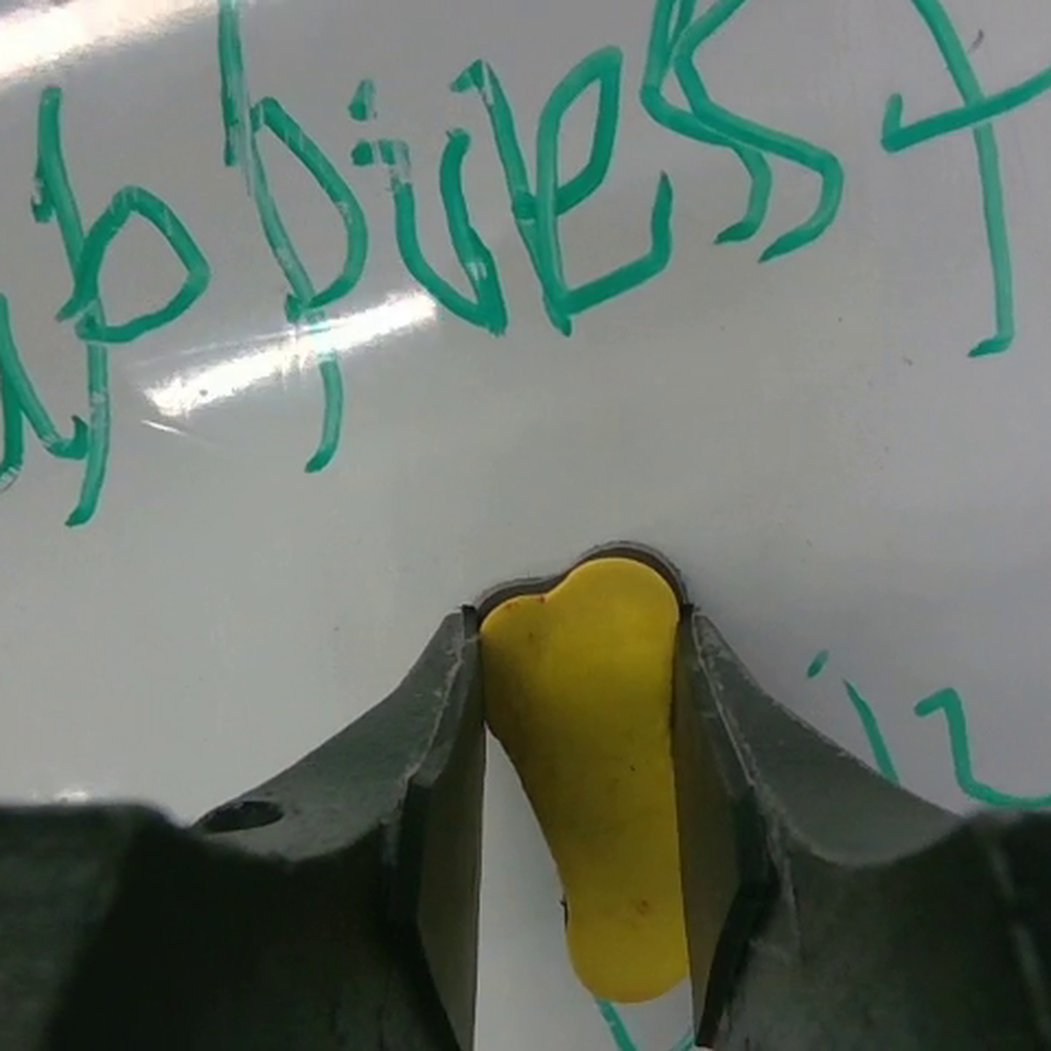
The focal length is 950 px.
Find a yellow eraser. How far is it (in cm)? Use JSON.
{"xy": [572, 640], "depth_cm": 13.6}
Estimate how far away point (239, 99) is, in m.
0.139
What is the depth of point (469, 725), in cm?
9.8
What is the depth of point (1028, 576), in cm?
15.9
